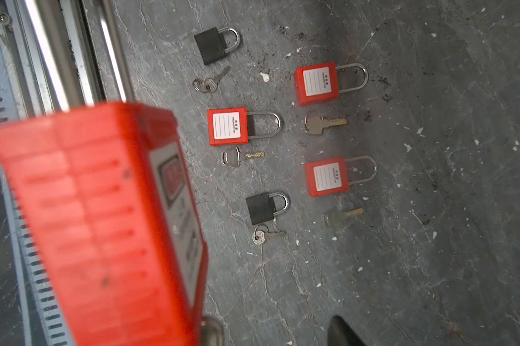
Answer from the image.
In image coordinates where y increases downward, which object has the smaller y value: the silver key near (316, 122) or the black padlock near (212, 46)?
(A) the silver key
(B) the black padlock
(B)
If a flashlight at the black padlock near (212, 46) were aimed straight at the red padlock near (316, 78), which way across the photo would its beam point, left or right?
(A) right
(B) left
(A)
